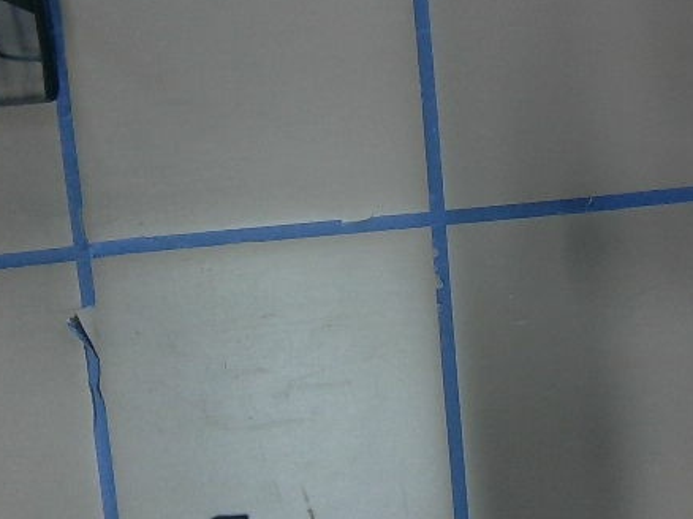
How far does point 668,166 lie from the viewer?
0.467 metres

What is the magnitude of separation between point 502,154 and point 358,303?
0.138 metres

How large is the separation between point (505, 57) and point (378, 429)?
0.263 meters

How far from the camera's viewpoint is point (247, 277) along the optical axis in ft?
1.650

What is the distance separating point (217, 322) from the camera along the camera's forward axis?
50.7cm

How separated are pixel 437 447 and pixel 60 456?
0.854 ft

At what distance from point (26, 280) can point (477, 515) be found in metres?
0.346

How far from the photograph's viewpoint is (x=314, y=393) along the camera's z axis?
19.79 inches

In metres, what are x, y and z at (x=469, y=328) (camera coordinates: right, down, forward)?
(0.083, 0.046, 0.488)

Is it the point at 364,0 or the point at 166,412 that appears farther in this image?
the point at 166,412

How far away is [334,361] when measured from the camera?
1.639 ft

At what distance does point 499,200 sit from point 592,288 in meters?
0.086

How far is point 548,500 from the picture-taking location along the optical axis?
489 millimetres

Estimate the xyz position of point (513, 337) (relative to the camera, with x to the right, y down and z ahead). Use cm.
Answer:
(11.2, 5.3, 48.5)

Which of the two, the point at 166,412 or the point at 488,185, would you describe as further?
the point at 166,412

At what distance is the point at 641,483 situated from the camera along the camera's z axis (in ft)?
1.580

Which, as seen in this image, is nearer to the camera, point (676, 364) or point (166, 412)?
point (676, 364)

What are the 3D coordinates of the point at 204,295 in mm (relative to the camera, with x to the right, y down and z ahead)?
(-95, 24, 507)

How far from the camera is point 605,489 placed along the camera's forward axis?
0.485 m

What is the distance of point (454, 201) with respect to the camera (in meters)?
0.484
